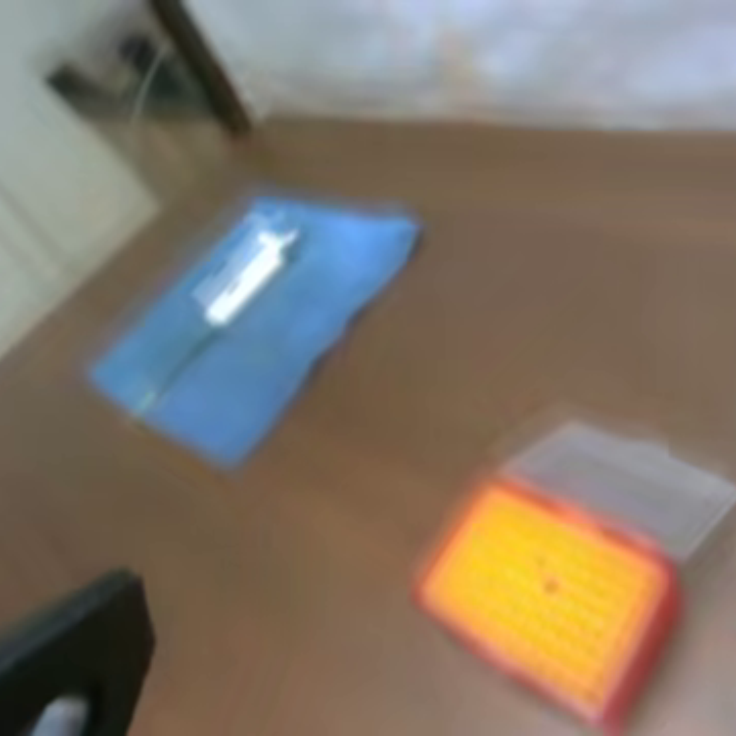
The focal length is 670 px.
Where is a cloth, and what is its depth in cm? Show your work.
Position in the image: (299, 307)
Opposite edges: (156, 428), (338, 204)
Size in the image = √((338 − 156)² + (428 − 204)²) = 289 px
Physical size ≈ 31.9 cm
Distance = focal length × physical size ÷ size in the image = 670 × 31.9 ÷ 289 = 74.0 cm
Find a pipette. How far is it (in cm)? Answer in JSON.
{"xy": [248, 285], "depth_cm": 74.3}
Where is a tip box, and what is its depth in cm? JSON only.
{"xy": [548, 595], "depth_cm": 35.2}
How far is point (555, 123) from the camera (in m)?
0.728
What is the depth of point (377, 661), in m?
0.421
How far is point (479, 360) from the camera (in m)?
0.550
